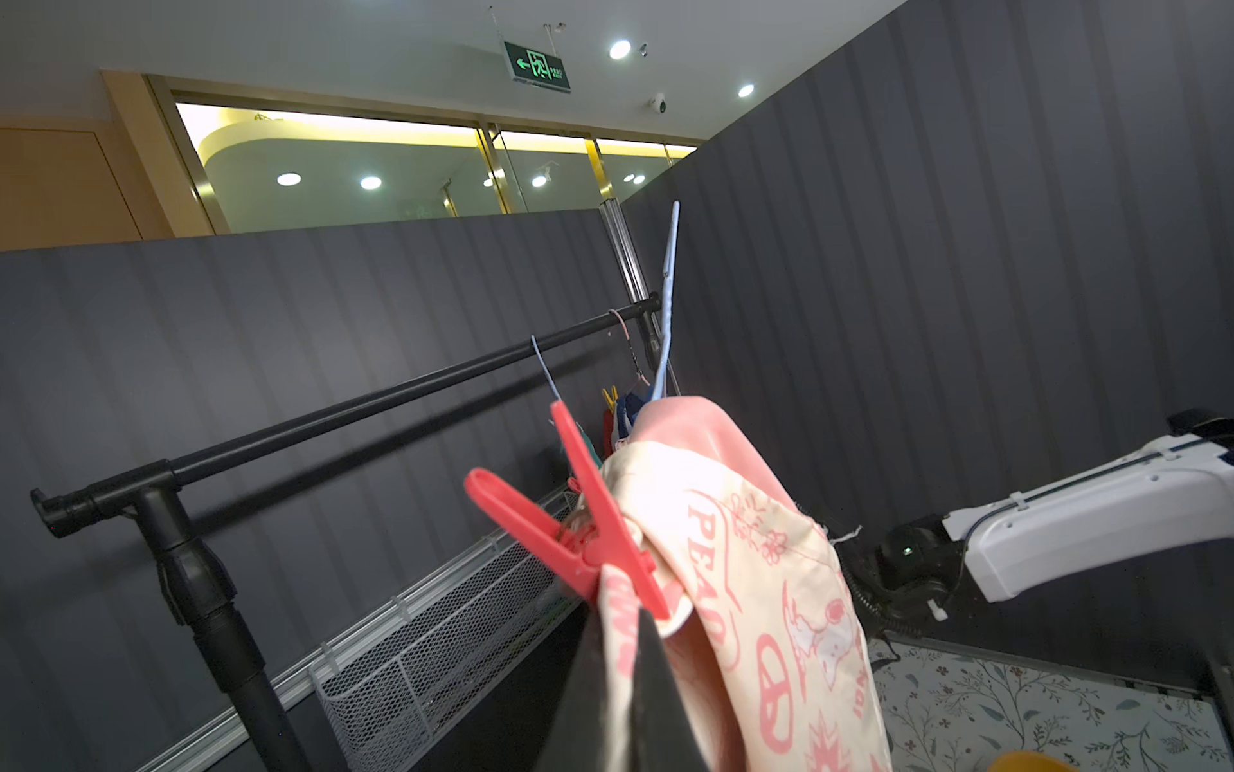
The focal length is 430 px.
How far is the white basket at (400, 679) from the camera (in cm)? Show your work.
Actual span ≈ 15.8 cm
Opposite edges: (389, 607), (479, 700)
Span in the image = √((479 − 389)² + (700 − 607)²) = 129 px
Depth = focal length × actual span ÷ span in the image = 430 × 15.8 ÷ 129 = 52.7 cm
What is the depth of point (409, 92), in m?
2.082
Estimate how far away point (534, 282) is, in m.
0.818
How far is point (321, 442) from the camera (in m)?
0.542
